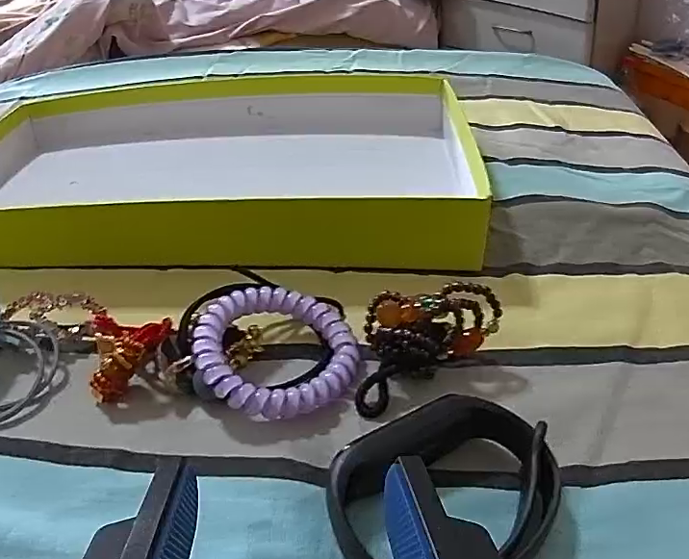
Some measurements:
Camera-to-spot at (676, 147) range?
about 1307 mm
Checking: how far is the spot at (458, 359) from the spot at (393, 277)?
about 52 mm
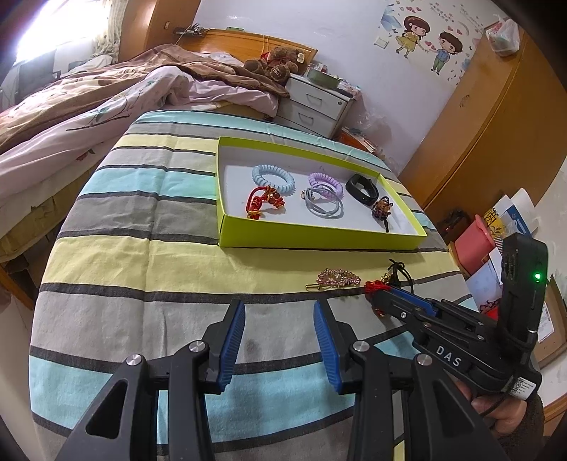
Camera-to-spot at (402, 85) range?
about 1099 mm
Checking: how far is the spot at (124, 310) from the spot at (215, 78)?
about 1062 mm
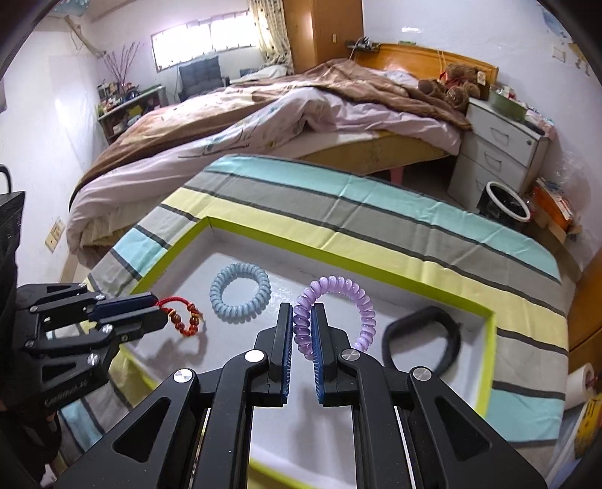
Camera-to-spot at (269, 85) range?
about 1386 mm
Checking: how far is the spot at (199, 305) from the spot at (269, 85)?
about 1759 mm
